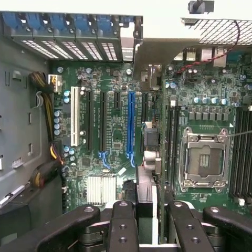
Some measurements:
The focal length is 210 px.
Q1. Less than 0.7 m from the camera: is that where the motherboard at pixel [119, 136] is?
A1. Yes

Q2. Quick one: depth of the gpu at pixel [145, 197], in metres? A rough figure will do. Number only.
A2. 0.12

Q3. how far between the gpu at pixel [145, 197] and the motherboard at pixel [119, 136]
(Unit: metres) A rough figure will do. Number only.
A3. 0.20

